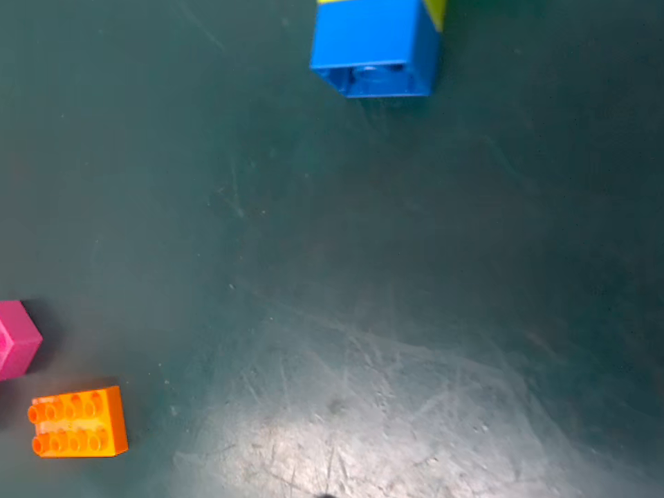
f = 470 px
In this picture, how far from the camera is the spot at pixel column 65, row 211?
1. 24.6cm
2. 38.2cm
1
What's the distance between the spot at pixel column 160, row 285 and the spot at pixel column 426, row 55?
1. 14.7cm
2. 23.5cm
1
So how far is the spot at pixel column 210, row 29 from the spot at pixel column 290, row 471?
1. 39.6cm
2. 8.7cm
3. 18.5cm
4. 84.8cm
3
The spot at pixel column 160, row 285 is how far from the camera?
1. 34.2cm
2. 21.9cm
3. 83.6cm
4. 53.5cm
2
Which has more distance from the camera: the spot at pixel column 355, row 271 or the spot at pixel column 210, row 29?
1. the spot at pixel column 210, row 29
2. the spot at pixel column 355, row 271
1
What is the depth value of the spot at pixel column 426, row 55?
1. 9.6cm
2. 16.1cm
2
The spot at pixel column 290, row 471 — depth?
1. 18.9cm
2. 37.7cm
1
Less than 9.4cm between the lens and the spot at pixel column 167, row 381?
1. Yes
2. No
2
